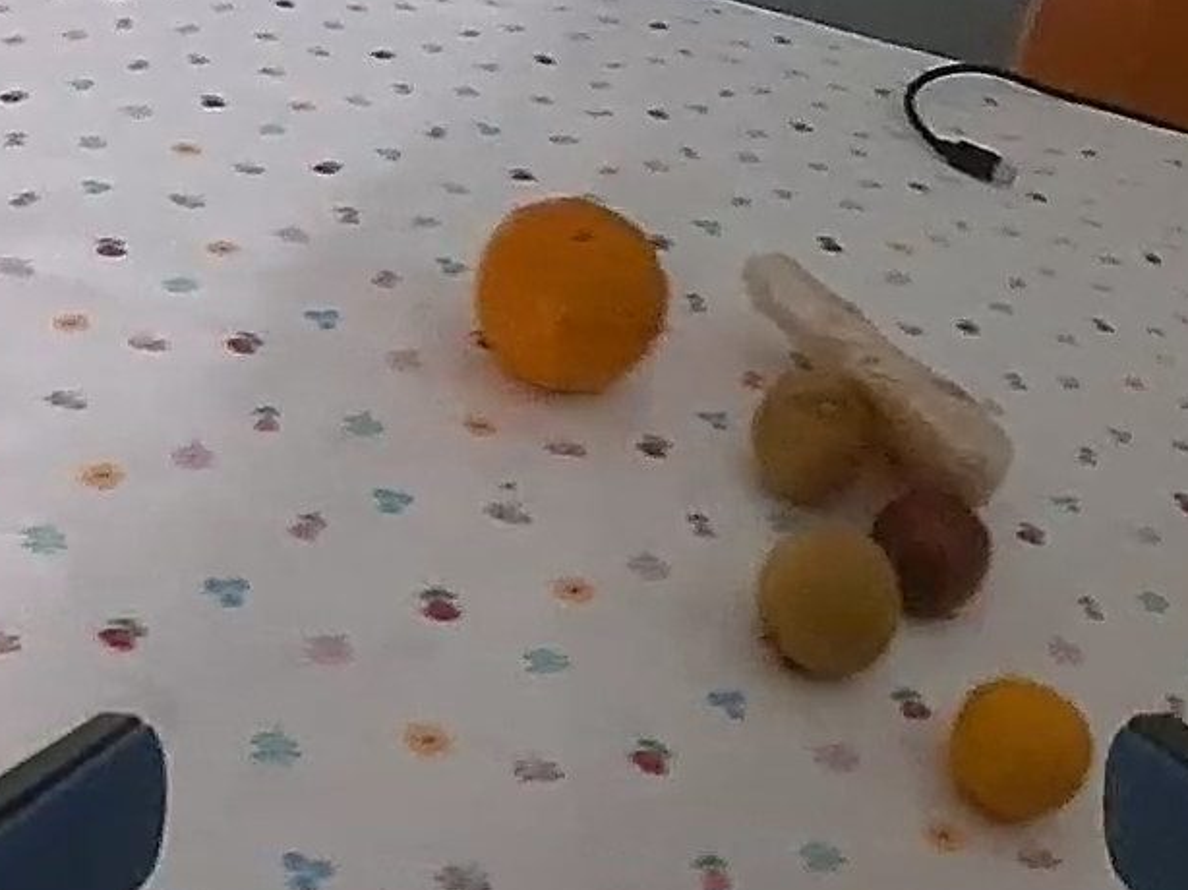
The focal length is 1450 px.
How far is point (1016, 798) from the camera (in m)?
0.240
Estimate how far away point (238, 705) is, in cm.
21.9
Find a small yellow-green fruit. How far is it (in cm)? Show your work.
Pixel: (832, 598)
Opposite edges: (829, 527), (829, 678)
Apparent size = 678 - 527 = 151 px
Actual size ≈ 2.8 cm
Depth = focal length * actual size / apparent size = 1450 * 2.8 / 151 = 26.9 cm
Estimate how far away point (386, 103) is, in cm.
41.7
